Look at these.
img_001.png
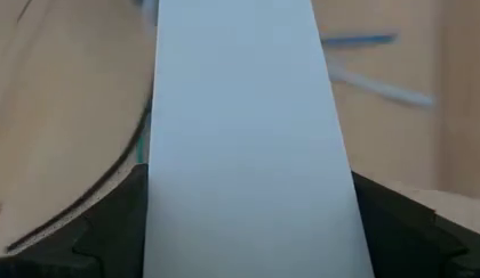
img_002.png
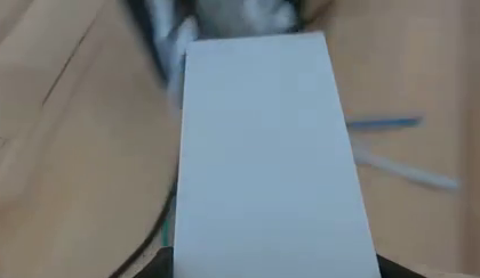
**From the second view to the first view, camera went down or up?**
down

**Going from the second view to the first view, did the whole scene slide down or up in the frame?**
up

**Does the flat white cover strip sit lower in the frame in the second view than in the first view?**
yes

